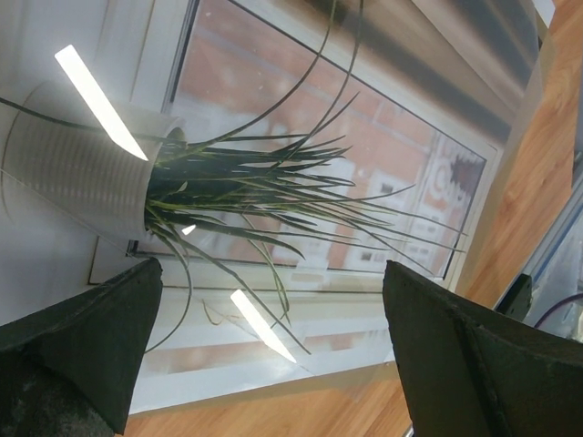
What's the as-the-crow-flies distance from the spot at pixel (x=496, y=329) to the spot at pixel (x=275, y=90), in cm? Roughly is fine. 12cm
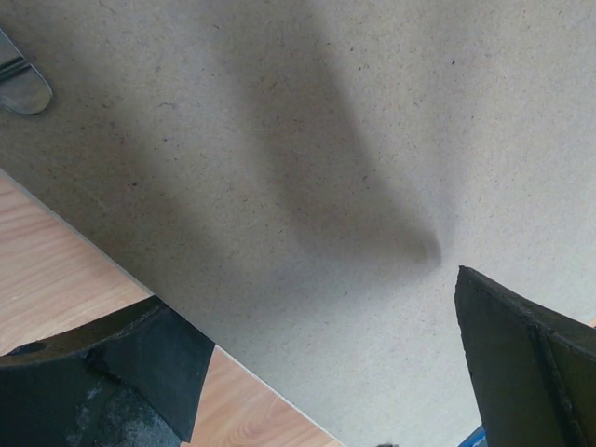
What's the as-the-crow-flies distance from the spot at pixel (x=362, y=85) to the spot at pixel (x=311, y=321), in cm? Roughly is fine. 9cm
